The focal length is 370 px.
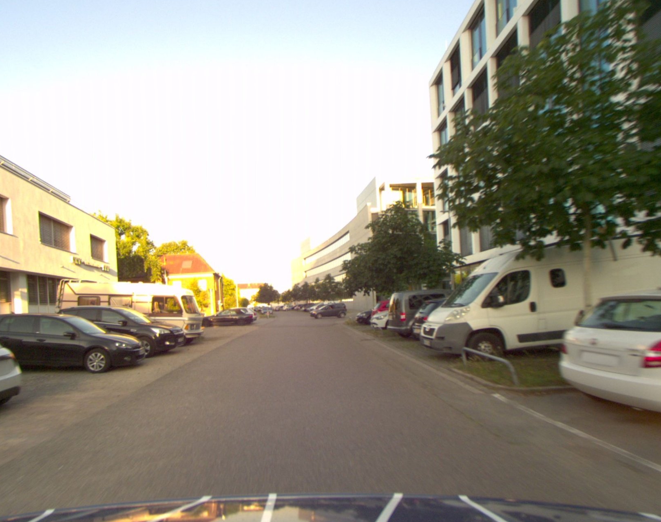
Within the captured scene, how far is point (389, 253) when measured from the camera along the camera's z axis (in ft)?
53.5

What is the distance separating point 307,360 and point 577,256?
6.67m

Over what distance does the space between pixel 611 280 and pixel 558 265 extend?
3.54 feet

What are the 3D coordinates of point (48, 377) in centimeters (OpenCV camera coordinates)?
(-716, 292, 814)

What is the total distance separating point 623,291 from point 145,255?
1590 inches

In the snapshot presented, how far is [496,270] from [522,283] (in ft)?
2.42

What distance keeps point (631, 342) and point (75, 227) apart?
26664 millimetres

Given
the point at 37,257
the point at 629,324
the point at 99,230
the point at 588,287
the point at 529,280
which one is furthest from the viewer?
the point at 99,230

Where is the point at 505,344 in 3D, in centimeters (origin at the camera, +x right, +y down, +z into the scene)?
(367, 184, 850)

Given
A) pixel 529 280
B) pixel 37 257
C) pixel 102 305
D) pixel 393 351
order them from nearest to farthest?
1. pixel 529 280
2. pixel 393 351
3. pixel 102 305
4. pixel 37 257

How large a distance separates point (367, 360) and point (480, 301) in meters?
3.56

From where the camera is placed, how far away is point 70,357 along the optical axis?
26.2 ft

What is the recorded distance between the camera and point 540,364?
8834 mm

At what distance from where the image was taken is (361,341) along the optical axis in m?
15.9

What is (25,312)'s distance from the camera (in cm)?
1668

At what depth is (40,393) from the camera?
660 centimetres

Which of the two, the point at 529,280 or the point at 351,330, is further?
the point at 351,330

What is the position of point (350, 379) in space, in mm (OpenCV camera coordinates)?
(384, 2600, 7978)

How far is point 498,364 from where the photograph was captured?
7741 millimetres

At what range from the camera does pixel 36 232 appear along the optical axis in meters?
17.9

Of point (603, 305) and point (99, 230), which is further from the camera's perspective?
point (99, 230)

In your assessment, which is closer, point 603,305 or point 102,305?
point 603,305

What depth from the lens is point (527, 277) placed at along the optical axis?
8737 millimetres
